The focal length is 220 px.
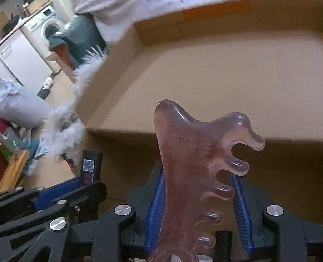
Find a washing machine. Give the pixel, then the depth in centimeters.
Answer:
[46, 28], 240.6 centimeters

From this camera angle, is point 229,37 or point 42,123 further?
point 42,123

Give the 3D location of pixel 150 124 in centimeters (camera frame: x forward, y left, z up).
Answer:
(21.3, 1.1, 0.6)

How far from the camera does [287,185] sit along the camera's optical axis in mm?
214

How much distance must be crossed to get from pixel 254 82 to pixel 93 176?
17.1 cm

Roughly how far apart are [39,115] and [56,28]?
1463 millimetres

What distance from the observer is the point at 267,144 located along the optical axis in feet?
0.509

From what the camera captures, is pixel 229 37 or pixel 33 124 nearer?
pixel 229 37

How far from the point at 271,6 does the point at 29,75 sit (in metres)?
2.768

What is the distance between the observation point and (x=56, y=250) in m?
0.060

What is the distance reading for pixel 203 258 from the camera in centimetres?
22.3

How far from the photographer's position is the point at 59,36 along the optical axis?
500 millimetres

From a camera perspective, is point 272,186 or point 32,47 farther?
point 32,47

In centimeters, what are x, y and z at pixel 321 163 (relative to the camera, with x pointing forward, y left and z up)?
(19.1, -17.0, -3.9)

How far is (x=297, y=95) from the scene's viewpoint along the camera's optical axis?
0.158 meters

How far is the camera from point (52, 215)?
0.436 feet

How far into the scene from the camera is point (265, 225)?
70 mm

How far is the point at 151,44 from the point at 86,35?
309 mm
